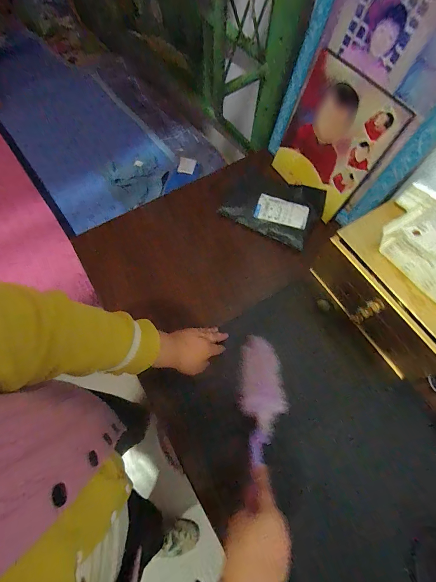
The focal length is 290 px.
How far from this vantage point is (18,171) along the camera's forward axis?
1233 millimetres

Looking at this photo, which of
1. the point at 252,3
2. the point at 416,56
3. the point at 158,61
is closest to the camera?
the point at 416,56

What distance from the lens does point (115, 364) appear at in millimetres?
400

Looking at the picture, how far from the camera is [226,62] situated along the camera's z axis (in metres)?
0.668

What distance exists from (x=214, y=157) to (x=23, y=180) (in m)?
0.856

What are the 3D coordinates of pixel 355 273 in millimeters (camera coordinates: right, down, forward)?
(328, -44, 697)

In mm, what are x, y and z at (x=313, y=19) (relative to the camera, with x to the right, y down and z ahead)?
(200, -572, 583)

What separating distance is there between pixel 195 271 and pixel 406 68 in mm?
608

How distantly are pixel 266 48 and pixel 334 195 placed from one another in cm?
38.6

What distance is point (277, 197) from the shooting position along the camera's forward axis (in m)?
0.773

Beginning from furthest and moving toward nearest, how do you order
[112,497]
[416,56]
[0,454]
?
[416,56] > [112,497] > [0,454]

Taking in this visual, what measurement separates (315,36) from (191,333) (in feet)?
2.229

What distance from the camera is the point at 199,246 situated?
811 mm

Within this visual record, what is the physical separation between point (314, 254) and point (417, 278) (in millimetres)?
248

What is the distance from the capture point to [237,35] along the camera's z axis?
60.4cm

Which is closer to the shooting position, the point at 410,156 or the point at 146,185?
the point at 410,156

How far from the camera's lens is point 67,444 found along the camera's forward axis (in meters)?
0.289

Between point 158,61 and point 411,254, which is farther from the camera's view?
point 158,61

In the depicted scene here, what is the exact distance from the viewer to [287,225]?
72.9cm

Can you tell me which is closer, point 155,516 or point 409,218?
point 409,218

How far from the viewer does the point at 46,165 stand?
135.2cm

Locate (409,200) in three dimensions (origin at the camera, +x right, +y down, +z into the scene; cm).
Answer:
(36.2, -17.3, 54.7)

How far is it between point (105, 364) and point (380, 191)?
642 mm
